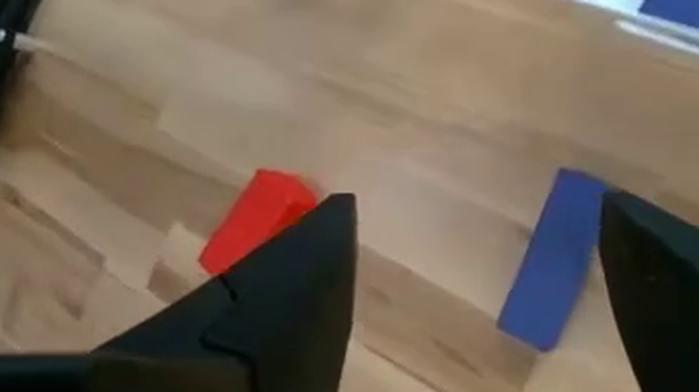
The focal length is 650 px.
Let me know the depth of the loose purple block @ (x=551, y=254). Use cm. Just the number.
27.7

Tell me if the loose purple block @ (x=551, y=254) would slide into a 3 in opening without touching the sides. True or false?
true

